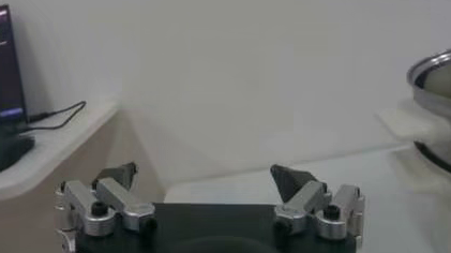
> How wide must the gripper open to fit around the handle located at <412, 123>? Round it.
0.06 m.
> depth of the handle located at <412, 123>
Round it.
0.34 m.
